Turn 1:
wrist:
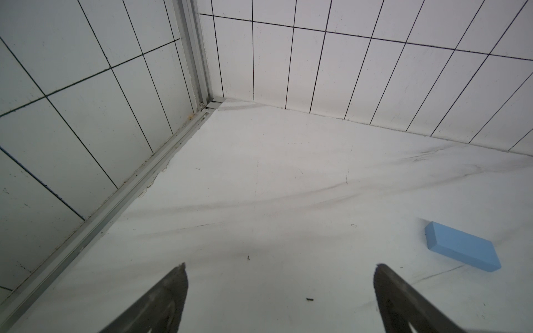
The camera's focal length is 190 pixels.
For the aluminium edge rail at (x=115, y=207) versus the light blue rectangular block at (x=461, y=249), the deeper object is the aluminium edge rail.
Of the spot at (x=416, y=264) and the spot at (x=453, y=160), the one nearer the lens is the spot at (x=416, y=264).
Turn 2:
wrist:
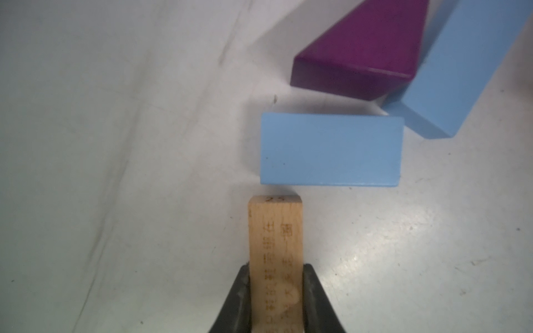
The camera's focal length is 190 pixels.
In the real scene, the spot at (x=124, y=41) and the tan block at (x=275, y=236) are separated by 4.2 inches, point to point.
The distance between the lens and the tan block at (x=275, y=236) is 3.0 inches.
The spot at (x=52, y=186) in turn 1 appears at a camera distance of 8.2 inches.
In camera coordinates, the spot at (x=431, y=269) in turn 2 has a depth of 3.8 inches.
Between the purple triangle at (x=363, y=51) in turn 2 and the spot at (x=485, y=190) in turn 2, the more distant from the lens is the spot at (x=485, y=190) in turn 2.
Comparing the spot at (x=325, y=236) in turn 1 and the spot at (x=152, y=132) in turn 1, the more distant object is the spot at (x=152, y=132) in turn 1.
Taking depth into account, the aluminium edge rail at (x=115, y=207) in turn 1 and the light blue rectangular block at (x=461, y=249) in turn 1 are 16.8 inches apart.
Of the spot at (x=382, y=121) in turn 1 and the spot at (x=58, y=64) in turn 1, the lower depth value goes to the spot at (x=58, y=64) in turn 1.
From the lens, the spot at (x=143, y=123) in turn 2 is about 3.5 inches away.
